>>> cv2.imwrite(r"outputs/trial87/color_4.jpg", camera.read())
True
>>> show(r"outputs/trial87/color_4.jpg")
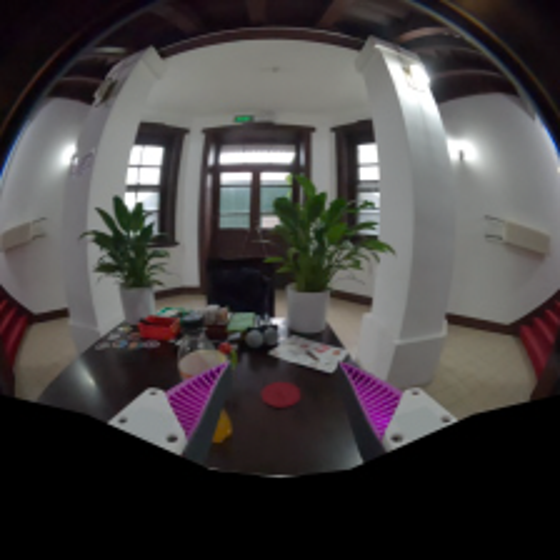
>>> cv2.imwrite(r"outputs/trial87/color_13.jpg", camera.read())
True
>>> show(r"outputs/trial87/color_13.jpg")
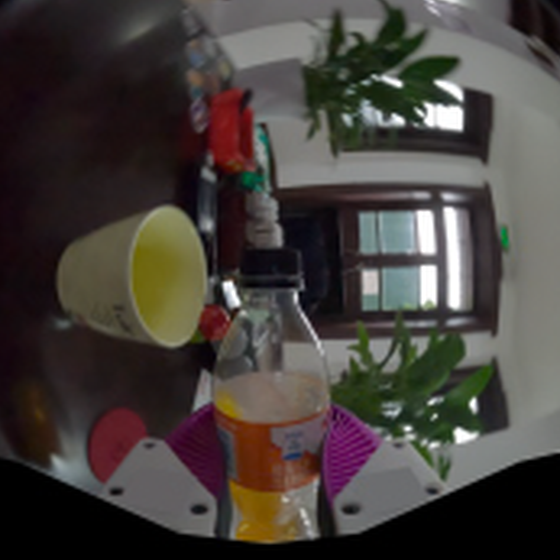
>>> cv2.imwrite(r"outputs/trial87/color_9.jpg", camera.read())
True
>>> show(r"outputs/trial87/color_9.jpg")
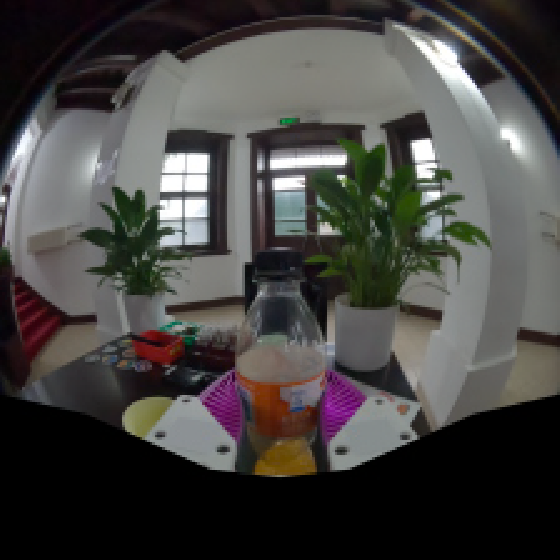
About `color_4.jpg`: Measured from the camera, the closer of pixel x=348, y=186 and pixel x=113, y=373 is pixel x=113, y=373.
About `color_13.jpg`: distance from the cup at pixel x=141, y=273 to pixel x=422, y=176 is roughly 351 centimeters
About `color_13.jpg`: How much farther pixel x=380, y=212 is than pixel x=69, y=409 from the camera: 326 centimeters.
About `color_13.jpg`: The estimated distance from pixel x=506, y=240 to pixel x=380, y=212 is 179 centimeters.
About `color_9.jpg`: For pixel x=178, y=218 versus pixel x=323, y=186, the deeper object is pixel x=178, y=218.
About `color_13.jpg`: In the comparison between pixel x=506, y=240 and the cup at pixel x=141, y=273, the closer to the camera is the cup at pixel x=141, y=273.
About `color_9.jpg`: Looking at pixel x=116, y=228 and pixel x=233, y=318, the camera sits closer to pixel x=116, y=228.
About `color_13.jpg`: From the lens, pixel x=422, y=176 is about 293 centimeters away.
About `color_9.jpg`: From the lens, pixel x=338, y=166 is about 321 centimeters away.
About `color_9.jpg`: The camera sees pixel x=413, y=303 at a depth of 284 centimeters.
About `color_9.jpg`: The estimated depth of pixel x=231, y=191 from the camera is 332 centimeters.
